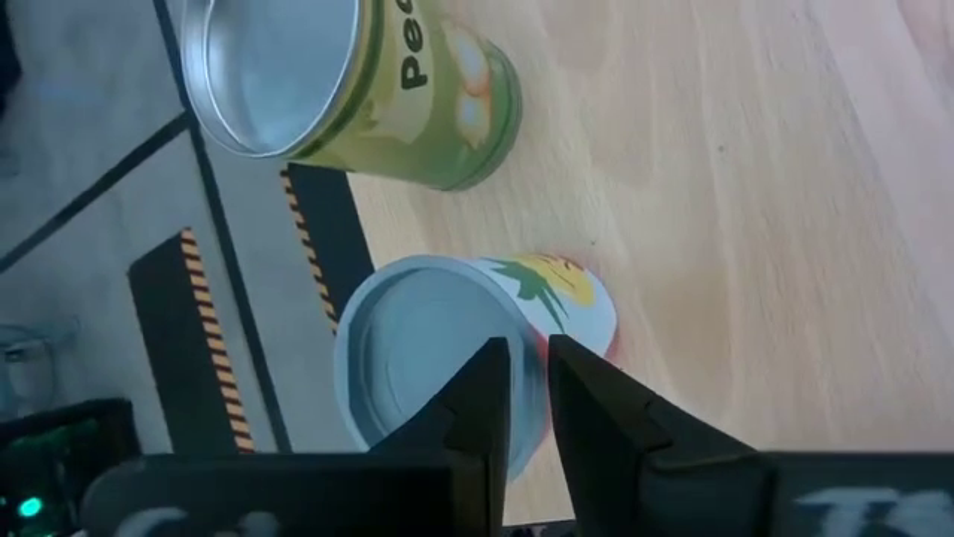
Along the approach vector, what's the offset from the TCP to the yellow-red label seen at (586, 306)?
Something like 4.7 centimeters.
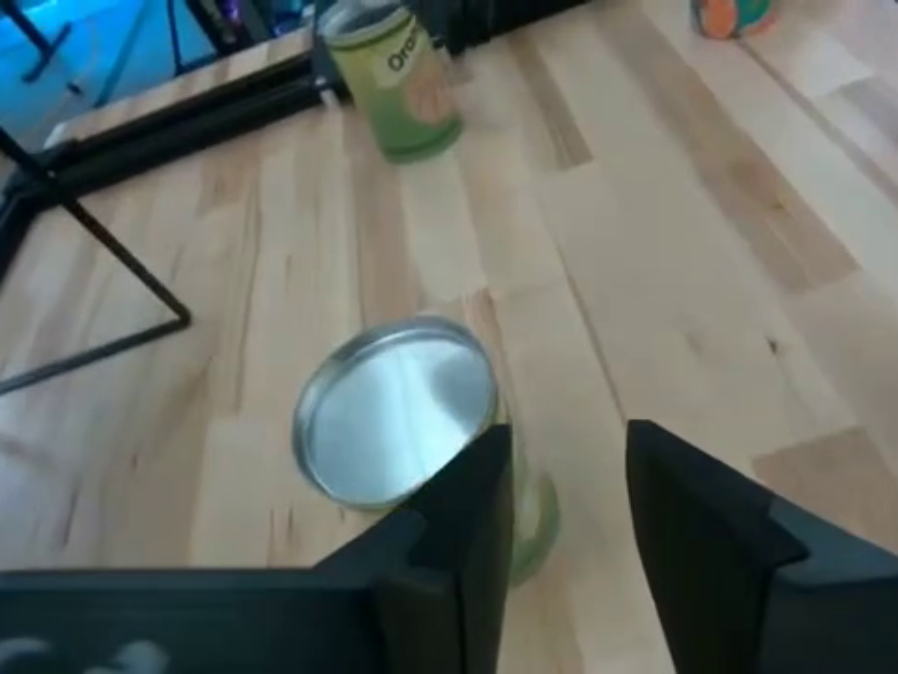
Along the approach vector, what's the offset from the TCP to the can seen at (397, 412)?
Something like 7.1 centimeters.
